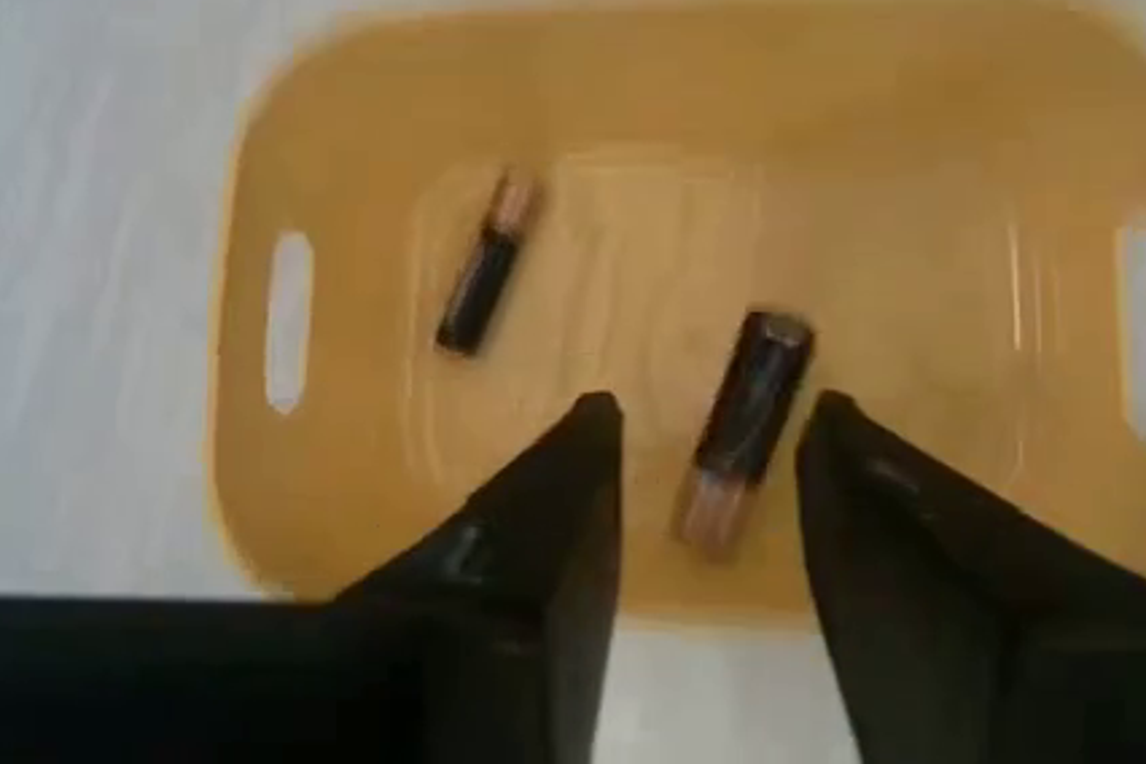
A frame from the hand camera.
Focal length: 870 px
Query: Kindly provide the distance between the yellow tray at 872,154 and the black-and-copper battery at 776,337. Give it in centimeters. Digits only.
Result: 4.7
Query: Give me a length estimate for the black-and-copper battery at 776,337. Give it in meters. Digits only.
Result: 0.049
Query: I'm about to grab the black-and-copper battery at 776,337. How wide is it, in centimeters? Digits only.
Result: 1.4
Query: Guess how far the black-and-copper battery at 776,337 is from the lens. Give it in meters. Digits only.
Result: 0.172
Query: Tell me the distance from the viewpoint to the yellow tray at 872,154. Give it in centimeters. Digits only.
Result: 18.5
